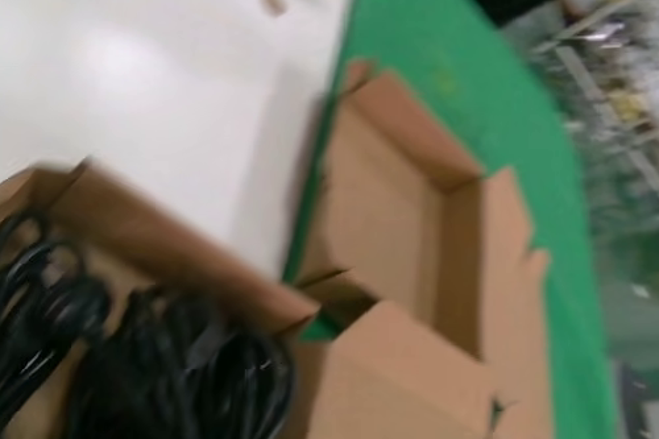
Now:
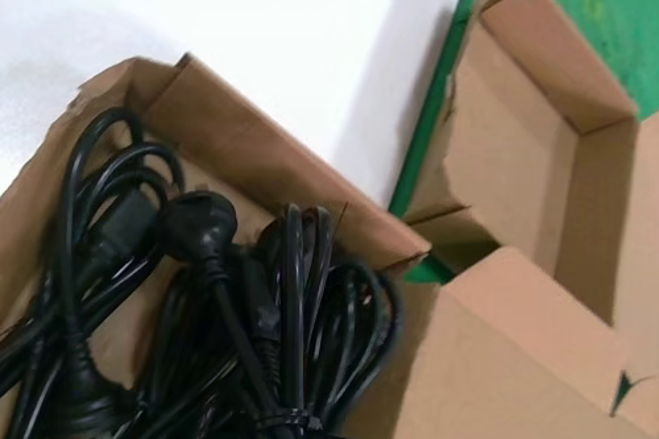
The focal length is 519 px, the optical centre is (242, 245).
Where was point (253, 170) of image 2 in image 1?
[154, 254]
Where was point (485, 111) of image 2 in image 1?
[360, 180]
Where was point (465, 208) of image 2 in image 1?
[347, 271]
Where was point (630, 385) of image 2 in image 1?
[501, 410]
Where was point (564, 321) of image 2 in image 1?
[439, 361]
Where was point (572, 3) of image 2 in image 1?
[424, 82]
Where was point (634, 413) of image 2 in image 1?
[508, 433]
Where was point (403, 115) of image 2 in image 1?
[289, 189]
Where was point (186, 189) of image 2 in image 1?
[93, 275]
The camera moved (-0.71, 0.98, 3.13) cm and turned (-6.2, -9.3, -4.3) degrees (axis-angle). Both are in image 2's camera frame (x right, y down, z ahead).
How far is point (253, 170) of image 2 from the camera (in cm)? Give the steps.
In image 1: (154, 254)
Lens distortion: small
Corrected for the turn = (154, 254) rotated by (6.2, 9.3, 4.3) degrees = (241, 194)
Shift in y = 194 − 170 = 24 px
Pixels from centre = 194 − 245 = -51 px
Depth = (focal length × move down − pixels from centre × move ahead) ÷ shift = (519 × 0.98 − (-51) × 3.13) ÷ 24 = (508.62 − (-159.63)) ÷ 24 = 668.25 ÷ 24 = 27.8 cm
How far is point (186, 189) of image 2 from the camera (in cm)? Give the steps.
In image 1: (93, 275)
Lens distortion: small
Corrected for the turn = (93, 275) rotated by (6.2, 9.3, 4.3) degrees = (181, 211)
Shift in y = 211 − 189 = 22 px
Pixels from centre = 211 − 245 = -34 px
Depth = (focal length × move down − pixels from centre × move ahead) ÷ shift = (519 × 0.98 − (-34) × 3.13) ÷ 22 = (508.62 − (-106.42)) ÷ 22 = 615.04 ÷ 22 = 28.0 cm
